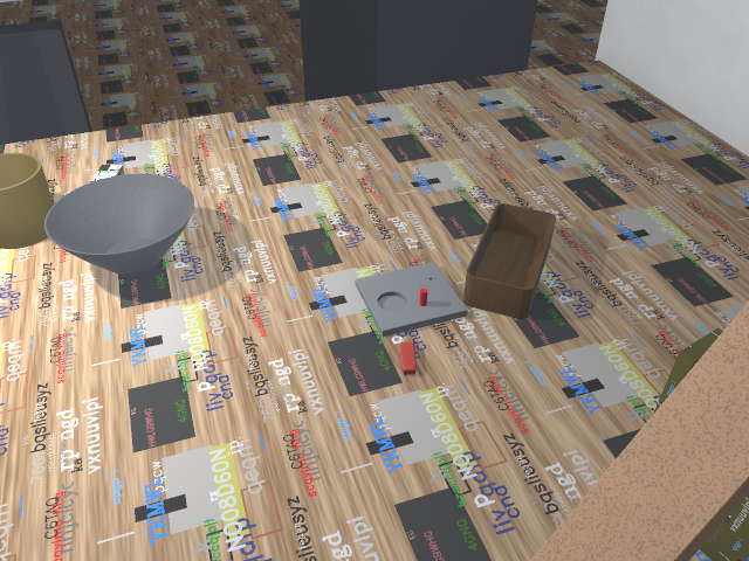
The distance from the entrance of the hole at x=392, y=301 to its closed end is 5 millimeters.
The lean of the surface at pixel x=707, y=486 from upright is 44 degrees.
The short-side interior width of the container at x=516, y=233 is 63 millimeters.
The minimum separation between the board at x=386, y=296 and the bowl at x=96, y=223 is 182 millimeters.
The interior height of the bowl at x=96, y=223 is 58 millimeters.
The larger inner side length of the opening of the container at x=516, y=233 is 137 millimeters.
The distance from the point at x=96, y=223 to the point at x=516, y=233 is 472 millimeters.
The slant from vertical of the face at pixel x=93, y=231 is 38 degrees.
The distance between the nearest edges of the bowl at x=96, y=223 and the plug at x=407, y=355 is 251 millimeters.
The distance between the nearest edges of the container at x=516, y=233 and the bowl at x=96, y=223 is 288 millimeters.
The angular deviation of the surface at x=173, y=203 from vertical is 35 degrees.
